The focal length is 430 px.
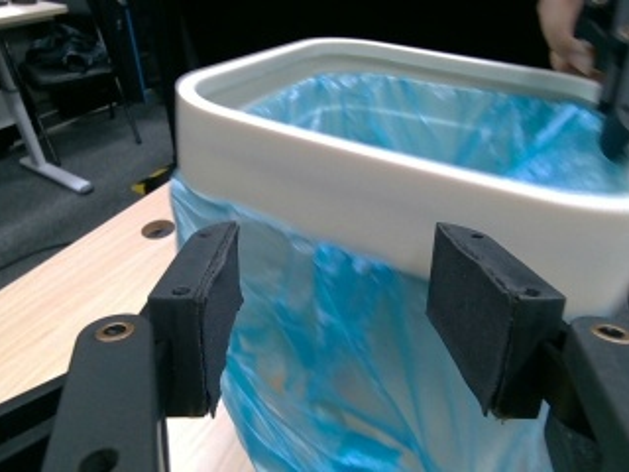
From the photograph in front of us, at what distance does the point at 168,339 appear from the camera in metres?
0.073

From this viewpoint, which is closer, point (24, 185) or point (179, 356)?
point (179, 356)

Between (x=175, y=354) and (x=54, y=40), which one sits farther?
(x=54, y=40)

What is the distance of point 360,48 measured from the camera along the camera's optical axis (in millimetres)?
282

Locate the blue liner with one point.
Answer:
(354, 392)

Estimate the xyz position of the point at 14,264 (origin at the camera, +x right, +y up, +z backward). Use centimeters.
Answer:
(-107.6, -10.2, -147.7)

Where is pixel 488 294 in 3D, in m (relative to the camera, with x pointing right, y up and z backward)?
(0.032, -0.011, -0.079)

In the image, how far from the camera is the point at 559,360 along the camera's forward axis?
0.069 m

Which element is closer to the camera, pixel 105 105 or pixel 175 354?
pixel 175 354

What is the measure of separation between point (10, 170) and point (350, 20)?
1797 millimetres

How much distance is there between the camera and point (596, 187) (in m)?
0.187

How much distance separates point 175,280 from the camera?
0.079m

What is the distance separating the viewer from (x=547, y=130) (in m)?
0.232

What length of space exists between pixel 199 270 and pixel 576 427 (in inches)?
2.67

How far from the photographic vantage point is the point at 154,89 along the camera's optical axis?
2687 millimetres

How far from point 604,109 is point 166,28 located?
66.64 inches

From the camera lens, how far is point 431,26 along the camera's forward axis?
111.7cm

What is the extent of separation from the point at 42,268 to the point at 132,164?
5.458ft
